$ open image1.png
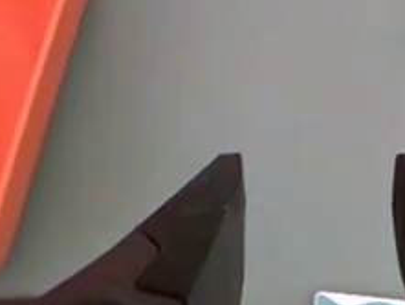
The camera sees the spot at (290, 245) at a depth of 26.4 cm.
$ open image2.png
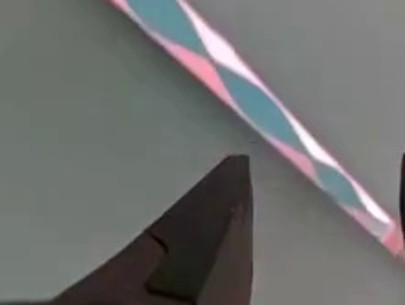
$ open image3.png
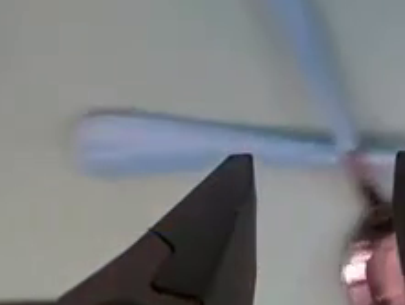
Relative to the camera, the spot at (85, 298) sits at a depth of 6.2 cm.
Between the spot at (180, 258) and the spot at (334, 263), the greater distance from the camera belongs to the spot at (334, 263).
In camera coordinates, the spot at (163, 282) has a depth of 6.5 cm.
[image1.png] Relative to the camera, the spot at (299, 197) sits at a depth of 26.6 cm.
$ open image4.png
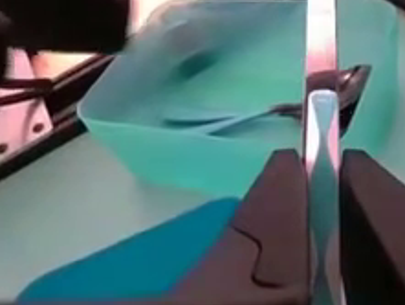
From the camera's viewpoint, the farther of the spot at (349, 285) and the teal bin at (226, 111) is the teal bin at (226, 111).
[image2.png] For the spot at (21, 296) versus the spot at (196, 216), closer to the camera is the spot at (196, 216).
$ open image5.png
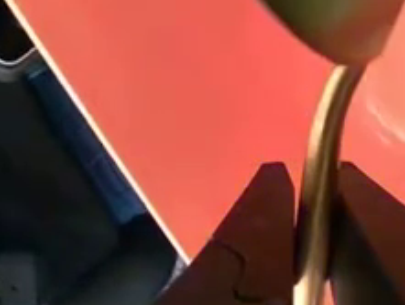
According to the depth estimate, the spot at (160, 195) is 15.2 cm from the camera.
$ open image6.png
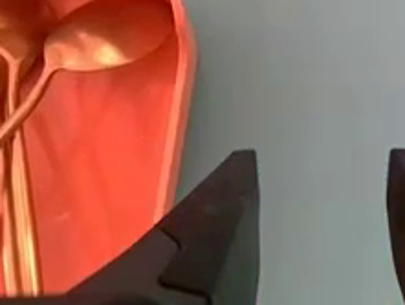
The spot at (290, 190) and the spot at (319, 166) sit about 1.6 cm from each other.
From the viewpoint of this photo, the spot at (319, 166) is 24.7 cm away.
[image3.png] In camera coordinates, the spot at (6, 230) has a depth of 18.9 cm.
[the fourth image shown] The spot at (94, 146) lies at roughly 47.7 cm from the camera.
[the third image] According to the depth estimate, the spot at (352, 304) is 17.8 cm from the camera.
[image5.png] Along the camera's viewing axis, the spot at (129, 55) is 13.7 cm out.
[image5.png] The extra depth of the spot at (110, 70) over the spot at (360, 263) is 5.8 cm.
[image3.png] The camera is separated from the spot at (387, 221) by 16.3 cm.
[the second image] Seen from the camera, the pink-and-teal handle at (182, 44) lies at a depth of 11.8 cm.
